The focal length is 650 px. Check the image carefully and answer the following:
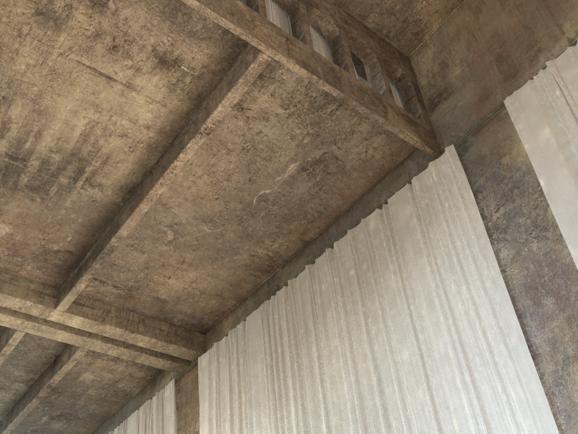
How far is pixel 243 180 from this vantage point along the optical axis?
38.3 feet

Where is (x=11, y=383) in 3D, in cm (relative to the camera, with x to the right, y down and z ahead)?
(-712, 424, 1607)

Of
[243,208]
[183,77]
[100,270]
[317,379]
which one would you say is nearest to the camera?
[183,77]

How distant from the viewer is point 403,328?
389 inches

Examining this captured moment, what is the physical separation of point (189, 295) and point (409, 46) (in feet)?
22.0

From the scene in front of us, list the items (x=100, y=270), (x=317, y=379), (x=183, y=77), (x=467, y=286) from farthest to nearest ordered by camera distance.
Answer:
(x=100, y=270), (x=317, y=379), (x=183, y=77), (x=467, y=286)

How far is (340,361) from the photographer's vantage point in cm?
1074

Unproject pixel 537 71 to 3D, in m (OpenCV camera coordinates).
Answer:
(3.68, -2.13, 9.98)

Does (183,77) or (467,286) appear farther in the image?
(183,77)

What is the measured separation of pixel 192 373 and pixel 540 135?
31.1 feet

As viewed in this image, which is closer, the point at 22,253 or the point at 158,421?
the point at 22,253

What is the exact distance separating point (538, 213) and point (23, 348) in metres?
11.8

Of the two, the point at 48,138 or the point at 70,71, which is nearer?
the point at 70,71

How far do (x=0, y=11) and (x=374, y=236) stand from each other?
259 inches

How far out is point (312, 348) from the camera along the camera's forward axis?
11.5 metres

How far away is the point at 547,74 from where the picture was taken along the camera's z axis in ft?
31.4

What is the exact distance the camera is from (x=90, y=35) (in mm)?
9358

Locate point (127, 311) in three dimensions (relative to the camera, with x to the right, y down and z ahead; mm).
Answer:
(-3607, 2091, 14197)

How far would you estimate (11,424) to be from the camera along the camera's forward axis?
16603 millimetres

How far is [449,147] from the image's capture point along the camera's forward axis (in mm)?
10601

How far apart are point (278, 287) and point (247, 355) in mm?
1566

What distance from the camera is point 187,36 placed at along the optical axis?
9.52 meters

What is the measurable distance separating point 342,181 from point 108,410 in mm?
10304
